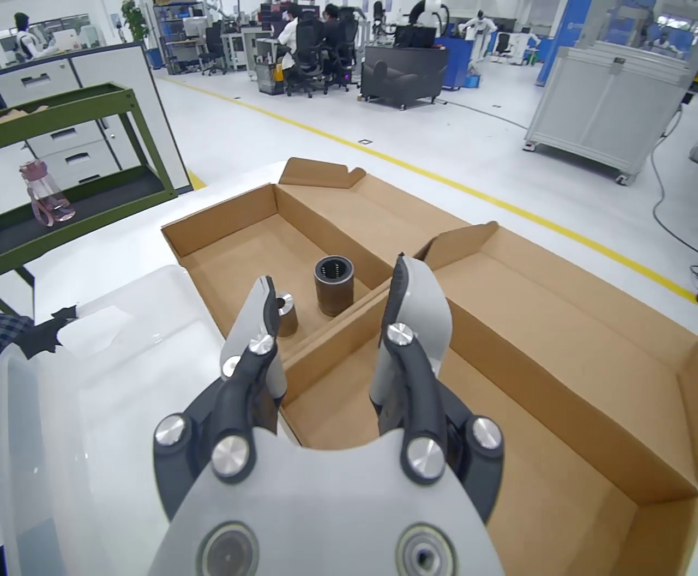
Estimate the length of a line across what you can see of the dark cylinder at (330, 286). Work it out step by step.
Actual size ≈ 4.8 cm
Edges: (315, 286), (353, 286)
Size in pixels = 353 - 315 = 38 px
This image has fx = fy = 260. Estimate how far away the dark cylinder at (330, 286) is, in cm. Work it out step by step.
Distance = focal length · actual size / size in pixels = 260 · 4.8 / 38 = 32.8 cm
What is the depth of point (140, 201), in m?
0.888
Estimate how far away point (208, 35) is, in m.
4.537
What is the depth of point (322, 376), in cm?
31.2
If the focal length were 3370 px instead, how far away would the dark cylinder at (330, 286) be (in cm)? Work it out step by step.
Distance = focal length · actual size / size in pixels = 3370 · 4.8 / 38 = 425.7 cm
